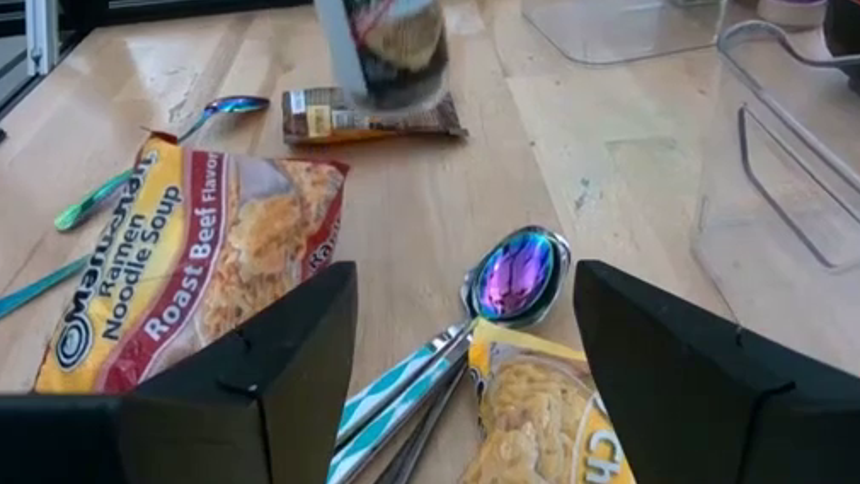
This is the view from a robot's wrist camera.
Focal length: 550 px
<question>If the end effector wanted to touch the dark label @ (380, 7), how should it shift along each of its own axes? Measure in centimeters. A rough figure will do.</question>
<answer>In the gripper's own frame, the offset from the fingertips to the dark label @ (380, 7) is 2 cm left, 4 cm up and 15 cm forward.</answer>
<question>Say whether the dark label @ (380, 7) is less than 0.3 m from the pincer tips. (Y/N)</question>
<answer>Y</answer>
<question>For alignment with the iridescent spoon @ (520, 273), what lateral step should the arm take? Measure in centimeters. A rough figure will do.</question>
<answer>4 cm right to line up with the iridescent spoon @ (520, 273).</answer>
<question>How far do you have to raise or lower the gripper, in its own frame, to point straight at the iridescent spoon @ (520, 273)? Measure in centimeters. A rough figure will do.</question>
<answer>In the gripper's own frame, the vertical correction needed to align with the iridescent spoon @ (520, 273) is 7 cm down.</answer>
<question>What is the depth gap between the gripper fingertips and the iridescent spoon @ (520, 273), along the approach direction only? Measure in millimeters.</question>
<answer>Roughly 123 mm.</answer>
